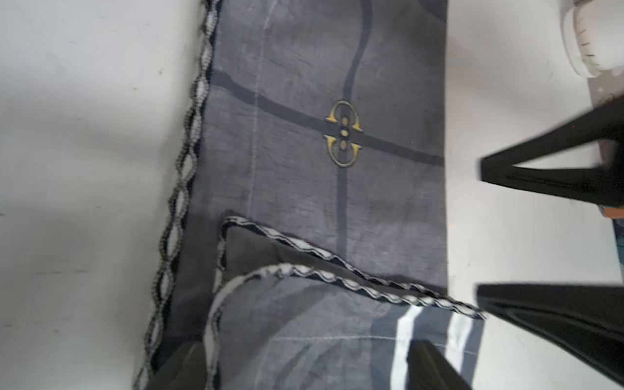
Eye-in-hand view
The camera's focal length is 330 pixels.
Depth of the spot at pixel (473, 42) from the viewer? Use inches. approx. 13.3 inches
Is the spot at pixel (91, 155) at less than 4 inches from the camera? no
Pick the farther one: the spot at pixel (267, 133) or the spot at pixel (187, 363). the spot at pixel (267, 133)
